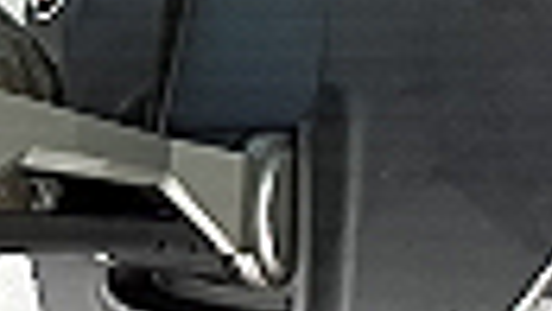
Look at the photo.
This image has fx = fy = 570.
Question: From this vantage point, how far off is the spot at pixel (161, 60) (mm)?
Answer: 606 mm.

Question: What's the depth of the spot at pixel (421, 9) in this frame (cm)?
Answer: 47.6 cm.

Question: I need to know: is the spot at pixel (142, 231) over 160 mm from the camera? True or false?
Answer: True.

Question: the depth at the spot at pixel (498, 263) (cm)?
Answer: 43.8 cm.

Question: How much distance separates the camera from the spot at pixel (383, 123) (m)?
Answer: 0.475 m.

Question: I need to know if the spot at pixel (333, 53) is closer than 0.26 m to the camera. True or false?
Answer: False.

